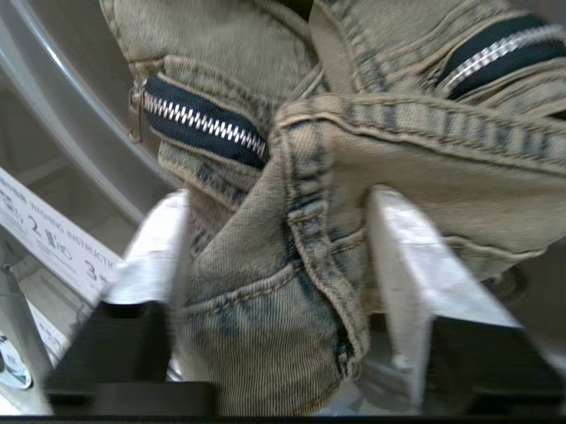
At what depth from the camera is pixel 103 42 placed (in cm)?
17.7

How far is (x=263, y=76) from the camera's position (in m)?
0.14

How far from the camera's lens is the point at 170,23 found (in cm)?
13.3

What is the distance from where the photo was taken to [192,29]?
134mm

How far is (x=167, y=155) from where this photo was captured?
12.9 centimetres

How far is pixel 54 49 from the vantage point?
0.613 ft

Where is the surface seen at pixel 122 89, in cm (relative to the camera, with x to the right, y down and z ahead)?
(-8.2, -6.3, 18.6)

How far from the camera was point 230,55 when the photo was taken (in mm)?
136

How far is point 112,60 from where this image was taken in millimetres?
180

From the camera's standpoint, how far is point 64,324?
1.275ft
